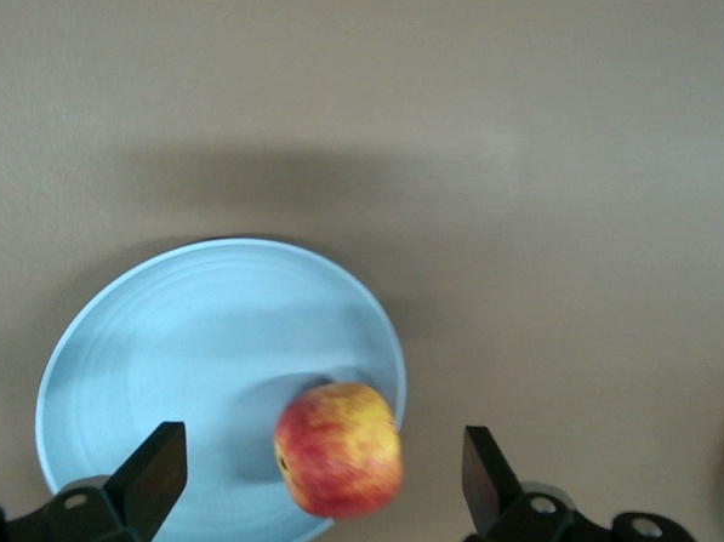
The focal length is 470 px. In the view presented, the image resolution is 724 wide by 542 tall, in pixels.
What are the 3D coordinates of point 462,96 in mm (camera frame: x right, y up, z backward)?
(63, 110, -297)

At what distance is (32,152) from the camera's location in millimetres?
226

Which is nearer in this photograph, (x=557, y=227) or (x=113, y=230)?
(x=113, y=230)

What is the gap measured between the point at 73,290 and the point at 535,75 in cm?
30.8

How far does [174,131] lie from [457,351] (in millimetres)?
230

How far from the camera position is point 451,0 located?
0.282 meters

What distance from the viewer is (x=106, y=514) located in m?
0.098

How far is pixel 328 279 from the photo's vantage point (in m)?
0.271

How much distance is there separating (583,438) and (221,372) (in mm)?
310

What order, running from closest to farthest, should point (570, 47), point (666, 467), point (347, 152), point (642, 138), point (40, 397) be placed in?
point (40, 397) → point (347, 152) → point (570, 47) → point (642, 138) → point (666, 467)

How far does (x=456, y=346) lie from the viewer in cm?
33.4

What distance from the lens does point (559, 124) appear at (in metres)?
0.325

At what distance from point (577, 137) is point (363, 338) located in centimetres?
20.8

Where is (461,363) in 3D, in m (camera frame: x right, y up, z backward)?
(0.071, -0.066, -0.338)

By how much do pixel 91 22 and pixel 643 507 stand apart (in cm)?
57.3

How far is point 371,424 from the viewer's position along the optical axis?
24.2 centimetres

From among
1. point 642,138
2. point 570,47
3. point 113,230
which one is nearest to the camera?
point 113,230

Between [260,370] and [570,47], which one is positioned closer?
[260,370]

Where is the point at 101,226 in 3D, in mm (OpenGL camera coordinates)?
(-136, 23, -242)

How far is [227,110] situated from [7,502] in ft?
0.809

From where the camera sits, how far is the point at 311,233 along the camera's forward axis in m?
0.281

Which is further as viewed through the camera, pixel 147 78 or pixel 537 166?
pixel 537 166

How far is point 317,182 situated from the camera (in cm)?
27.6
